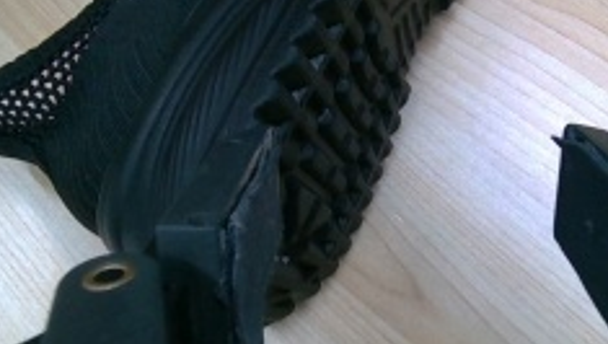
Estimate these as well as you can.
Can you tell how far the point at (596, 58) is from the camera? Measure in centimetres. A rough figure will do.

Roughly 21 cm from the viewpoint.

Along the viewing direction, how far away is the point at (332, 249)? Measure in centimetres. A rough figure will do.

The depth is 18 cm.

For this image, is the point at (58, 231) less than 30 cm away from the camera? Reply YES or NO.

YES

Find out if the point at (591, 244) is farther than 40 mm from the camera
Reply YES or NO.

YES

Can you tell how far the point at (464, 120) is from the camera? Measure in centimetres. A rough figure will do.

I'd estimate 21 cm.

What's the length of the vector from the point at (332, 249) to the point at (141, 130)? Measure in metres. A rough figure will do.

~0.07 m

